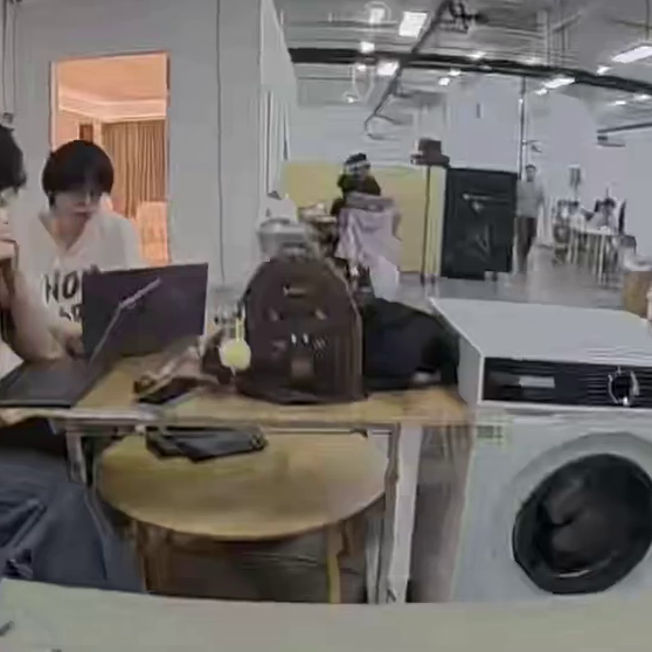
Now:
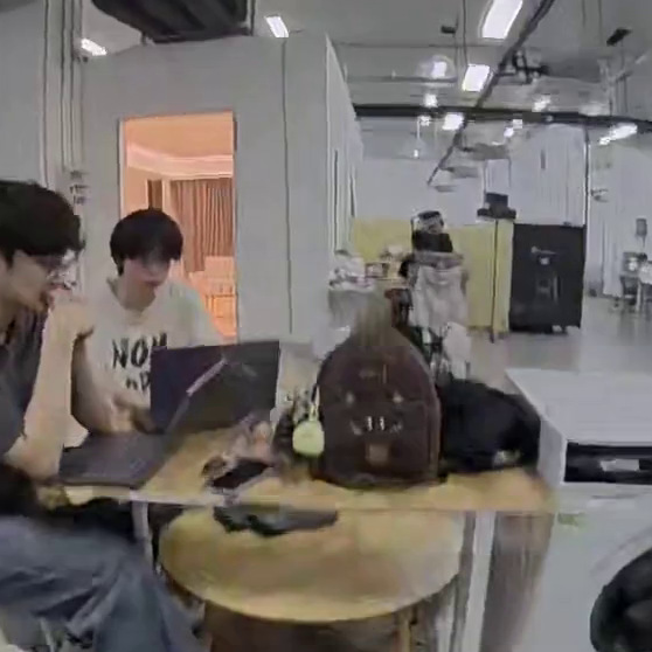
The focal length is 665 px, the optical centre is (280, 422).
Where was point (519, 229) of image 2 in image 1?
[452, 175]
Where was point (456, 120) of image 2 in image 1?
[391, 67]
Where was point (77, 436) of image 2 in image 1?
[10, 362]
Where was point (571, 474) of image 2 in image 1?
[490, 392]
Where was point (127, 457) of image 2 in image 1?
[60, 380]
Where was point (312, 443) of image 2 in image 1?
[238, 358]
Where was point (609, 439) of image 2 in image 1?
[524, 355]
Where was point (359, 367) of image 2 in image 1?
[283, 285]
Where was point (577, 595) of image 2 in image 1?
[498, 510]
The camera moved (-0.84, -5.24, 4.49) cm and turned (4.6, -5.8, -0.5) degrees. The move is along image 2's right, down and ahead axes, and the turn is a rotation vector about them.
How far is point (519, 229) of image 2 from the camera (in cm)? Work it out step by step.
Match in image 1: (452, 175)
Lens distortion: too large to triangulate
Depth ~ 697.8 cm
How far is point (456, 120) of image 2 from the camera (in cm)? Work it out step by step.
Match in image 1: (391, 67)
Lens distortion: too large to triangulate
Depth ~ 694.2 cm
